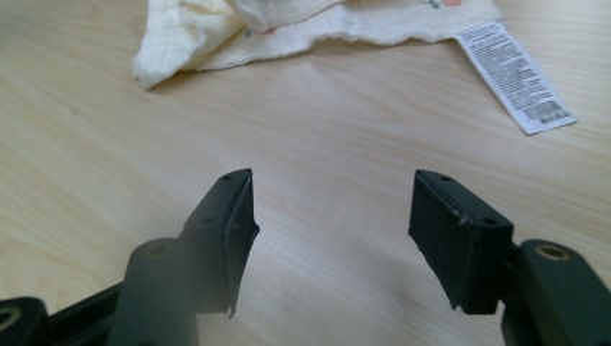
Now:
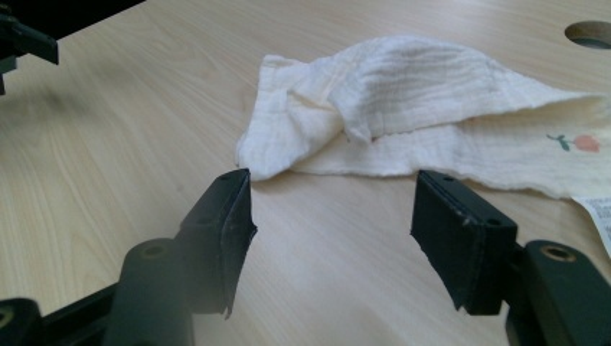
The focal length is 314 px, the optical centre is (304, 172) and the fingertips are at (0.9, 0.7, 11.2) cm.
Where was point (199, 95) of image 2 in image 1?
[85, 33]
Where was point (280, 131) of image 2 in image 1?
[177, 42]
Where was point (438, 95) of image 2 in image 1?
out of view
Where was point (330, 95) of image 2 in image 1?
out of view
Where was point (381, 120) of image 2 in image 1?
[274, 9]
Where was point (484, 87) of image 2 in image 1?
out of view
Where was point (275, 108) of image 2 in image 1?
[170, 24]
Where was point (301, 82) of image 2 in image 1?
out of view
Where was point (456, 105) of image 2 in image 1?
out of view
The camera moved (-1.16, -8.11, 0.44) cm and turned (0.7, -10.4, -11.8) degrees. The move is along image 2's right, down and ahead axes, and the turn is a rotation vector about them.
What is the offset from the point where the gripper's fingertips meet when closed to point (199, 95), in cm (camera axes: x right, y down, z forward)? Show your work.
Match in image 1: (85, 33)
Lens distortion: small
Without the rotation = (85, 33) rotated by (-0.7, 10.4, 11.8) degrees = (190, 18)
Disparity in y = 18 - 95 = -77 px
Pixels from centre = 18 - 172 = -154 px
Depth = (focal length * move down - pixels from centre * move ahead) / disparity = (314 * (-8.11) - (-154) * 0.44) / (-77) = (-2546.54 - (-67.76)) / (-77) = -2478.78 / (-77) = 32.2 cm
Right of the camera = (x - centre x) * depth / focal length = (199 - 304) * 32.2 / 314 = -10.8 cm
Down from the camera = (y - centre y) * depth / focal length = (95 - 172) * 32.2 / 314 = -7.9 cm
Offset = (right, down, depth) - fingertips = (-10.8, -7.9, 32.2) - (0.9, 0.7, 11.2) = (-11.7, -8.6, 21.0) cm
If I closed now, would that point be between the fingertips? no
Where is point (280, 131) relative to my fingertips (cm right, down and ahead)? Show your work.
Match in image 1: (177, 42)
Lens distortion: small
Without the rotation = (177, 42) rotated by (-0.7, 10.4, 11.8) degrees = (266, 36)
Disparity in y = 36 - 131 = -95 px
Pixels from centre = 36 - 172 = -136 px
Depth = (focal length * move down - pixels from centre * move ahead) / disparity = (314 * (-8.11) - (-136) * 0.44) / (-95) = (-2546.54 - (-59.84)) / (-95) = -2486.7 / (-95) = 26.2 cm
Right of the camera = (x - centre x) * depth / focal length = (280 - 304) * 26.2 / 314 = -2.0 cm
Down from the camera = (y - centre y) * depth / focal length = (131 - 172) * 26.2 / 314 = -3.4 cm
Offset = (right, down, depth) - fingertips = (-2.0, -3.4, 26.2) - (0.9, 0.7, 11.2) = (-2.9, -4.1, 15.0) cm
If I closed now, would that point be between the fingertips? no
